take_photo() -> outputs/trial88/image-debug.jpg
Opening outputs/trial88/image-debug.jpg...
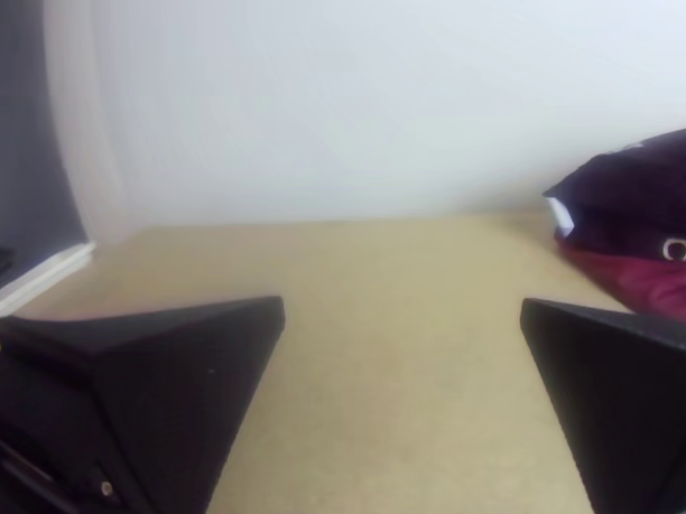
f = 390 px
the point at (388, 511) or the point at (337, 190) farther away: the point at (337, 190)
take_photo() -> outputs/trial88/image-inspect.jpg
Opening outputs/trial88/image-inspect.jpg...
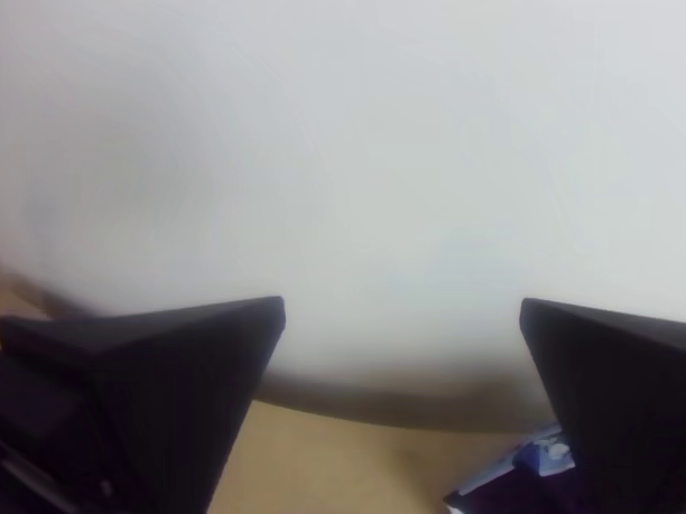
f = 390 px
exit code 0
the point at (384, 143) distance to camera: 39 centimetres
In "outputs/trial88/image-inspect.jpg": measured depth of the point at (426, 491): 36 centimetres
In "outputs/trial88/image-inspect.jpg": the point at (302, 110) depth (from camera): 39 centimetres
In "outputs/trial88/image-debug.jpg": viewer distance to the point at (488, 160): 61 centimetres
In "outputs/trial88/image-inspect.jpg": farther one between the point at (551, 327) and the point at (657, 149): the point at (657, 149)
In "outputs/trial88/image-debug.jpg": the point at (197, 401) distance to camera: 7 centimetres
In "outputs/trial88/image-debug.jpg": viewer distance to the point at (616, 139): 49 centimetres
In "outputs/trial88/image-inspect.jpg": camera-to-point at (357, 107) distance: 38 centimetres
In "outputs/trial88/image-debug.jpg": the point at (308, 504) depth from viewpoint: 20 centimetres
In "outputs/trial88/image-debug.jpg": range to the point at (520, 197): 61 centimetres
